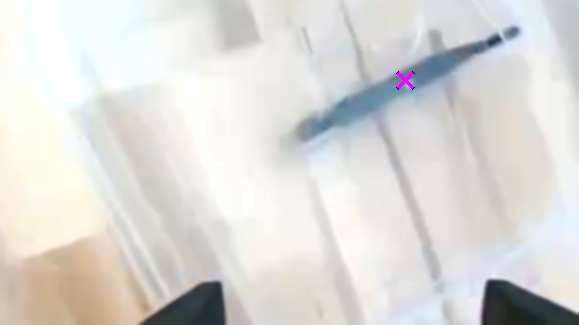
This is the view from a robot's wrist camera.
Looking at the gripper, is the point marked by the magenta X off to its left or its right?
Right
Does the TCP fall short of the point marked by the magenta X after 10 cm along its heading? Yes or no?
Yes
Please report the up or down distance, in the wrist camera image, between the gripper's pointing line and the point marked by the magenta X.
Up 2.7 cm
